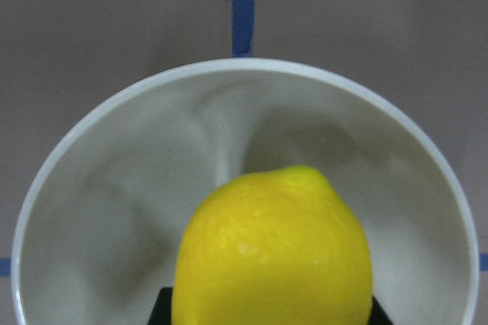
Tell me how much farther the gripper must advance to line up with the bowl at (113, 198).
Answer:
0.9 inches.
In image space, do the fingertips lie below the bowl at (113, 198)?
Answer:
Yes.
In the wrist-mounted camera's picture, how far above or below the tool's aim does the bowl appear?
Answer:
Up by 1.4 inches.
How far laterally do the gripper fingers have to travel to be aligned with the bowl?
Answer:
Left by 2.4 inches.
